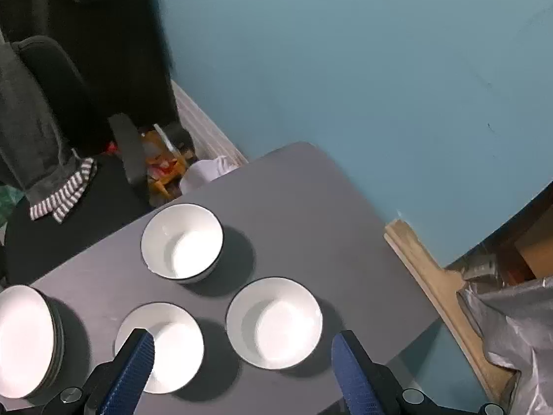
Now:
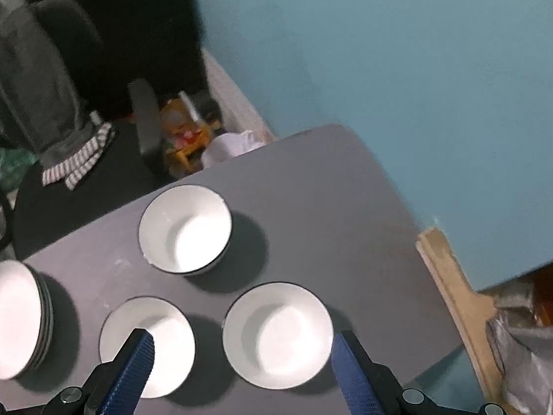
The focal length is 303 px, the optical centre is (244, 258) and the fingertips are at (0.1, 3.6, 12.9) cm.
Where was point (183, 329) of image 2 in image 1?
[190, 331]
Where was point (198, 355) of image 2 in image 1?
[203, 353]
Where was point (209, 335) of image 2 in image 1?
[212, 334]
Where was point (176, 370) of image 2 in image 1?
[183, 368]
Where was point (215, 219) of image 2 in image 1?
[207, 231]
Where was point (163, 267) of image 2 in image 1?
[165, 275]
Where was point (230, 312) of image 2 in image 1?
[229, 309]
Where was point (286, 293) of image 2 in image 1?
[277, 288]
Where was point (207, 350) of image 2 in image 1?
[211, 348]
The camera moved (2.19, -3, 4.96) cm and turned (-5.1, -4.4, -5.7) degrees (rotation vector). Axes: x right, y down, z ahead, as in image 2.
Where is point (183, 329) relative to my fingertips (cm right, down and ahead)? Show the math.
In image 1: (190, 331)
Lens distortion: small
Corrected for the turn = (190, 331) rotated by (5.1, 4.4, 5.7) degrees = (209, 298)
Disparity in y = 298 - 329 = -31 px
Pixels from centre = 298 - 258 = 40 px
Depth = (focal length * move down - pixels from centre * move ahead) / disparity = (303 * (-3) - 40 * 4.96) / (-31) = (-909 - 198.4) / (-31) = -1107.4 / (-31) = 35.7 cm
Right of the camera: about -7.5 cm
Down from the camera: about 8.7 cm
Offset = (right, down, depth) - fingertips = (-7.5, 8.7, 35.7) - (0.1, 3.6, 12.9) = (-7.6, 5.1, 22.8) cm
Between the fingers? no
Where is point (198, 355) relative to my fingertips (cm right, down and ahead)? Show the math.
In image 1: (203, 353)
Lens distortion: small
Corrected for the turn = (203, 353) rotated by (5.1, 4.4, 5.7) degrees = (220, 320)
Disparity in y = 320 - 355 = -35 px
Pixels from centre = 320 - 258 = 62 px
Depth = (focal length * move down - pixels from centre * move ahead) / disparity = (303 * (-3) - 62 * 4.96) / (-35) = (-909 - 307.52) / (-35) = -1216.52 / (-35) = 34.8 cm
Right of the camera: about -5.6 cm
Down from the camera: about 11.7 cm
Offset = (right, down, depth) - fingertips = (-5.6, 11.7, 34.8) - (0.1, 3.6, 12.9) = (-5.7, 8.1, 21.9) cm
Between the fingers? no
